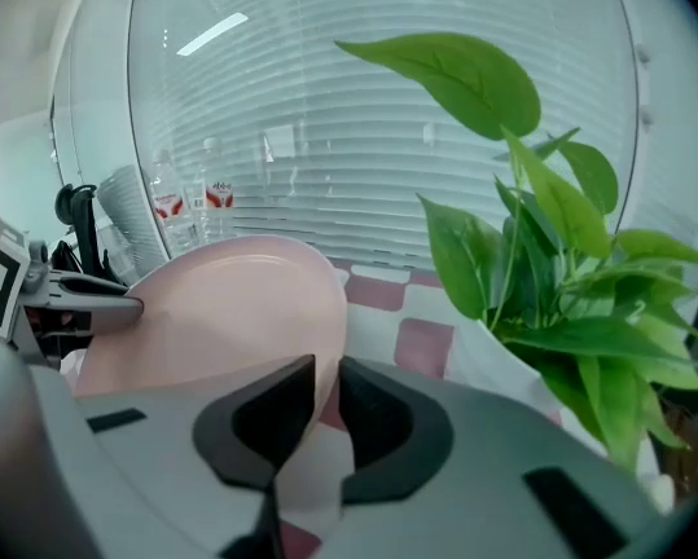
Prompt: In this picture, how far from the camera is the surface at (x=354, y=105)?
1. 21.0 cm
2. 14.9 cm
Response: 1

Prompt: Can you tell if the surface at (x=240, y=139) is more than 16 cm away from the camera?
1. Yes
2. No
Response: 1

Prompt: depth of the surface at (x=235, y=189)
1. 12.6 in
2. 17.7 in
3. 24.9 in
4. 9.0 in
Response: 1

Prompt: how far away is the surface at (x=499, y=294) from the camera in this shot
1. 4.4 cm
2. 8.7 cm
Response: 2

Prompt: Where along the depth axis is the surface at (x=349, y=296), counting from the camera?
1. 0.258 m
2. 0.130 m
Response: 1

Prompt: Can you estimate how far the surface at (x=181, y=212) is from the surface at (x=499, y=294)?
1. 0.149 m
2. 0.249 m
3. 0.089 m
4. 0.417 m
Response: 4

